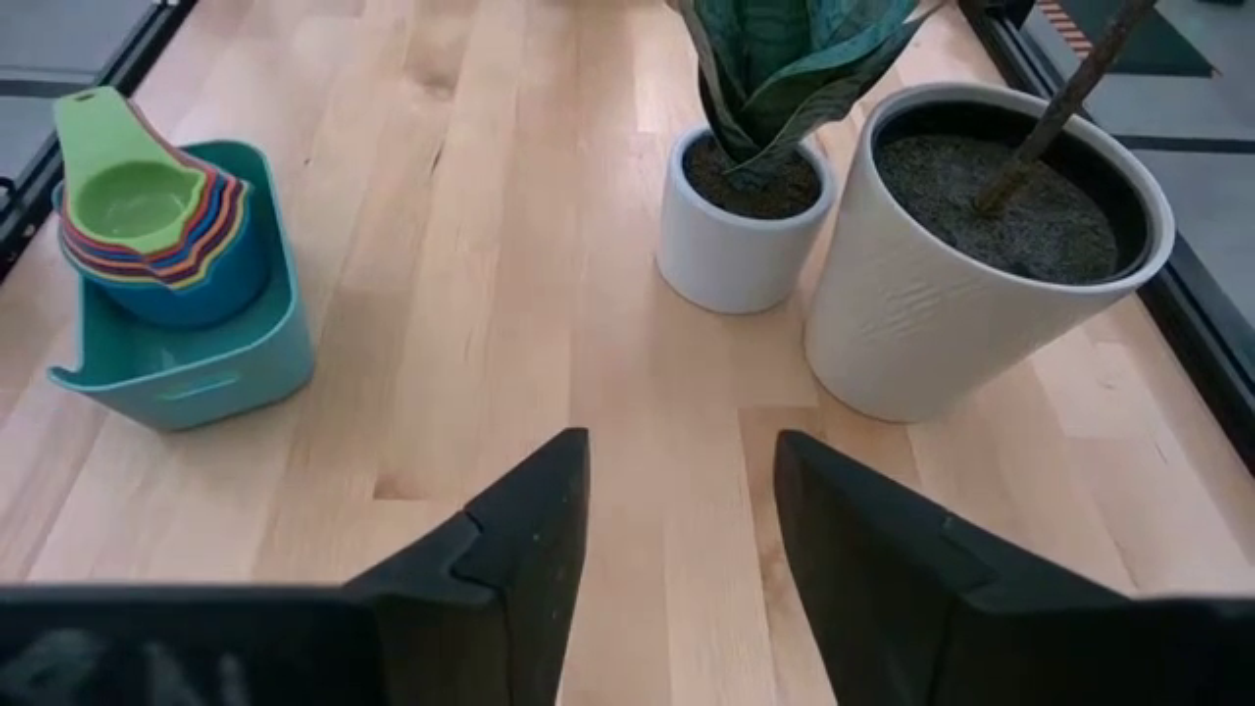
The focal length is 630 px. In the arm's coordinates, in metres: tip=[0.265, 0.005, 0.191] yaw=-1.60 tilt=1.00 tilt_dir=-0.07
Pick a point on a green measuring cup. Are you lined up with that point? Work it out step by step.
Green measuring cup: pixel (132, 189)
Where the gripper would land if lowered straight down: (619, 674)
Gap right in the image ≈ -0.249 m
Gap up in the image ≈ 0.199 m
Image right, in the arm's axes = (cos(yaw), sin(yaw)) = (cos(-1.60), sin(-1.60)) = (-0.029, -1.000)
Image up, in the arm's axes = (-sin(yaw), cos(yaw)) = (1.000, -0.029)
Move = gap right × image right + gap up × image up = -0.249 × (-0.029, -1.000) + 0.199 × (1.000, -0.029) = (0.206, 0.243) m
Goal = tip + move = (0.265, 0.005) + (0.206, 0.243) = (0.471, 0.248) m
Distance to move = √(0.206² + 0.243²) = 0.319 m
Lined up (within 0.02 m)? 0.319 ≥ 0.02, so no
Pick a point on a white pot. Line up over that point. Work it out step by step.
White pot: pixel (730, 255)
Where the gripper would land if lowered straight down: (619, 674)
Gap right in the image ≈ 0.057 m
Gap up in the image ≈ 0.206 m
Image right, in the arm's axes = (cos(yaw), sin(yaw)) = (cos(-1.60), sin(-1.60)) = (-0.029, -1.000)
Image up, in the arm's axes = (-sin(yaw), cos(yaw)) = (1.000, -0.029)
Move = gap right × image right + gap up × image up = 0.057 × (-0.029, -1.000) + 0.206 × (1.000, -0.029) = (0.204, -0.063) m
Goal = tip + move = (0.265, 0.005) + (0.204, -0.063) = (0.469, -0.058) m
Distance to move = √(0.204² + (-0.063)²) = 0.214 m
Lined up before the move (within 0.02 m)? 0.214 ≥ 0.02, so no
